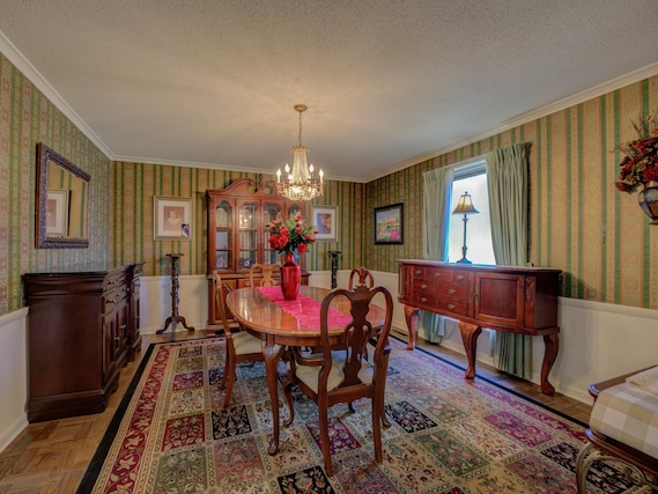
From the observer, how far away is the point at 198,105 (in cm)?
253

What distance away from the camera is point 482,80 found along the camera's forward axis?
2188 millimetres

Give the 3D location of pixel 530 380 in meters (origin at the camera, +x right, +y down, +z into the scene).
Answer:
(1.81, 1.20, 2.78)

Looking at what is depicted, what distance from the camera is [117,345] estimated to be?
8.76ft

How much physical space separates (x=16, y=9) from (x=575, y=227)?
153 inches

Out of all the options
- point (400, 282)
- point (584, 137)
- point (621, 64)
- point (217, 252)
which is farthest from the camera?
point (217, 252)

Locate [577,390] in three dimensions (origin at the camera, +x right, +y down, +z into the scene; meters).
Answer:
(1.98, 1.15, 2.47)

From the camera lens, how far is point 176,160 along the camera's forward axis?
417cm

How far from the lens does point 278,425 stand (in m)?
1.81

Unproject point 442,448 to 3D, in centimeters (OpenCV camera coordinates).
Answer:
(69, 122, 186)

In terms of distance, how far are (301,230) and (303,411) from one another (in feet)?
4.52

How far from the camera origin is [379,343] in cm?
176

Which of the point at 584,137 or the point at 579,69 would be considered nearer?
the point at 579,69

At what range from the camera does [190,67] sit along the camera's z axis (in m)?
1.98

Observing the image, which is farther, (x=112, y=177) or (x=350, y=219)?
(x=350, y=219)

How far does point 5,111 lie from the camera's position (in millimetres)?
1799

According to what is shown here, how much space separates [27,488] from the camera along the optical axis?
4.86 feet

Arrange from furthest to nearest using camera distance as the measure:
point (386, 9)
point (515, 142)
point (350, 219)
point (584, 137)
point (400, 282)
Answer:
point (350, 219), point (400, 282), point (515, 142), point (584, 137), point (386, 9)

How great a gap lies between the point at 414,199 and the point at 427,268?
1.32 metres

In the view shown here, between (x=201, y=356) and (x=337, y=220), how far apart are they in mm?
3035

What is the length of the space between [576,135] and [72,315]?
13.5ft

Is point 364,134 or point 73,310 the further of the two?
point 364,134

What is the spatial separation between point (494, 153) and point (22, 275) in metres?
4.05
